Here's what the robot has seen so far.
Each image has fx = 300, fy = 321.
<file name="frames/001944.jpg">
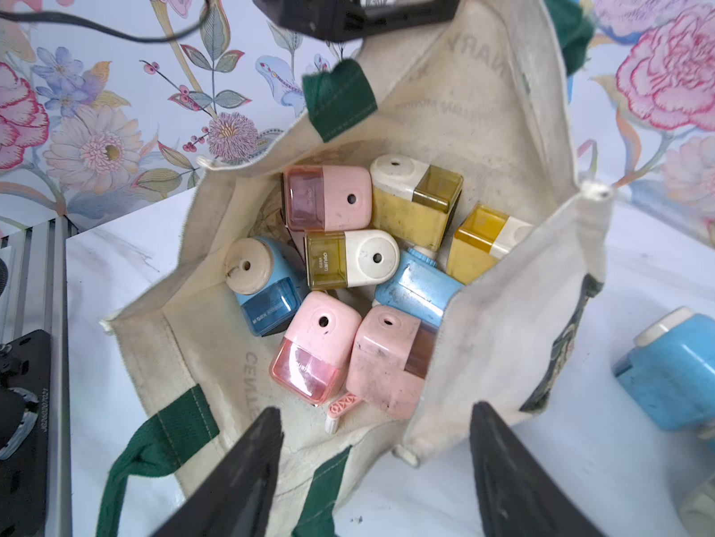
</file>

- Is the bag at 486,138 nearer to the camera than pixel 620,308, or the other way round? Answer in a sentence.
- Comparing pixel 620,308 and the bag at 486,138, the smaller distance from the camera belongs to the bag at 486,138.
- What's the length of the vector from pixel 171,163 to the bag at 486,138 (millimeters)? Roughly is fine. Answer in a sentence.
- Taking depth into account, pixel 171,163 and the bag at 486,138 are 533 millimeters apart.
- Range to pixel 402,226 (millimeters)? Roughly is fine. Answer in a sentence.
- Looking through the camera, pixel 402,226 is about 283 millimeters away.
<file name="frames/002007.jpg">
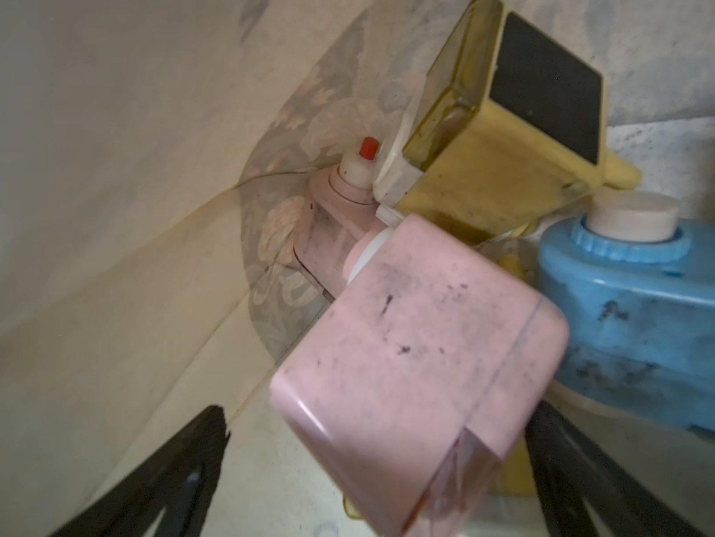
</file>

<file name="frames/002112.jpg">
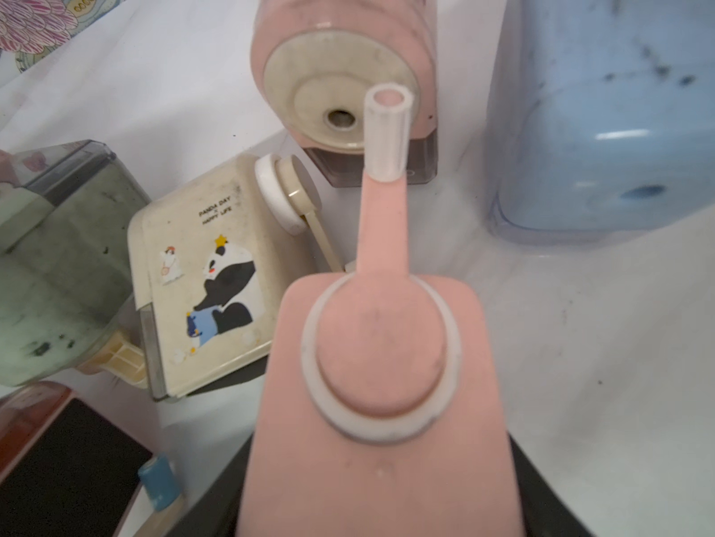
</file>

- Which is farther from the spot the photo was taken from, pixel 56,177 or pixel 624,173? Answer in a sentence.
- Of the two, pixel 56,177 and pixel 624,173, the farther is pixel 56,177.
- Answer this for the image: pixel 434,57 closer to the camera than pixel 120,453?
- Yes.
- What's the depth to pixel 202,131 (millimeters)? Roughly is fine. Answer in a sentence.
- In this image, the depth of pixel 202,131 is roughly 181 millimeters.
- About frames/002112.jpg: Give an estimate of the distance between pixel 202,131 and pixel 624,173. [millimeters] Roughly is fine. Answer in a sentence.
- The Euclidean distance from pixel 202,131 to pixel 624,173 measures 201 millimeters.
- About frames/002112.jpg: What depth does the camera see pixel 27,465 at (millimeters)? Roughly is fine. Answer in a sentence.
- Seen from the camera, pixel 27,465 lies at a depth of 106 millimeters.
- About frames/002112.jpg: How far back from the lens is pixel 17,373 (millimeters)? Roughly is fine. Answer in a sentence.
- Pixel 17,373 appears at a camera distance of 120 millimeters.
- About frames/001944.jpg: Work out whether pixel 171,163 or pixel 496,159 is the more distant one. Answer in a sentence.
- Seen from the camera, of pixel 171,163 and pixel 496,159 the further one is pixel 171,163.
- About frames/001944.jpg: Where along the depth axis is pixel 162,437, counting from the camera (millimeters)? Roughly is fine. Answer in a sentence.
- Pixel 162,437 appears at a camera distance of 201 millimeters.
